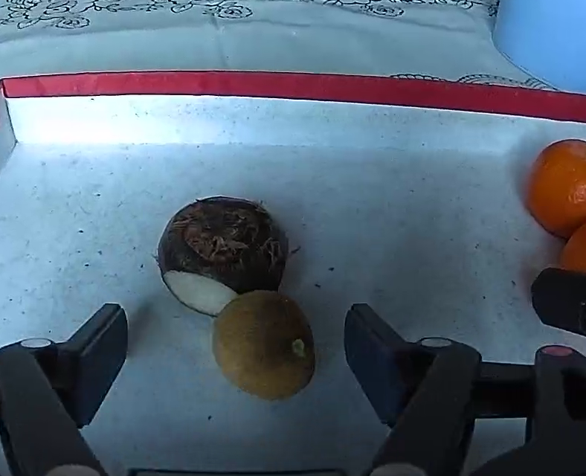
Taking depth into account, the spot at (52, 291) and the spot at (336, 440) are 4 inches apart.
The scene depth at the spot at (170, 300) is 7 inches.
Comparing the spot at (459, 152) and the spot at (52, 291), the smaller distance from the camera belongs to the spot at (52, 291).
The photo places the spot at (336, 440) at a depth of 6 inches.
